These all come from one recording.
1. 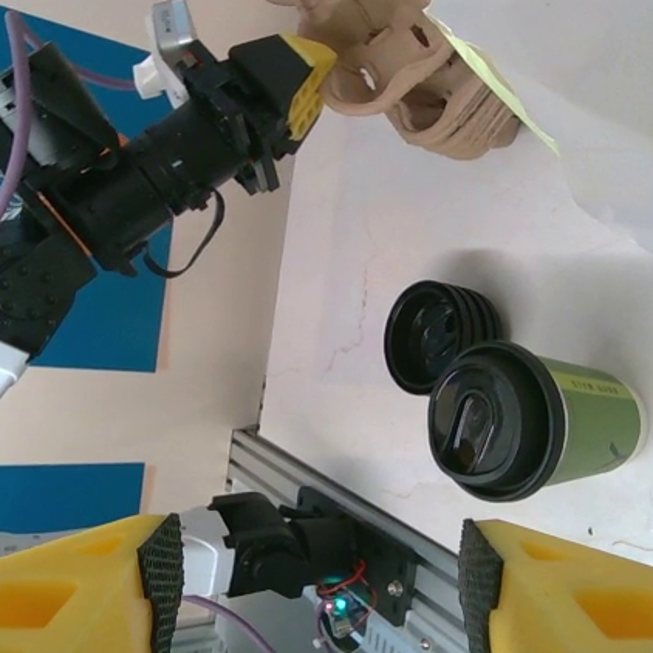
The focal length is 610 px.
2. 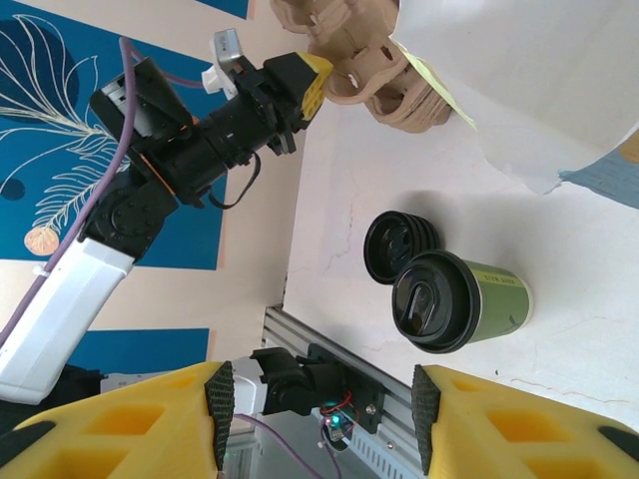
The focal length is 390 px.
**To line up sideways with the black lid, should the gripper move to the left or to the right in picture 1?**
right

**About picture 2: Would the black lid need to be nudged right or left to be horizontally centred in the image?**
left

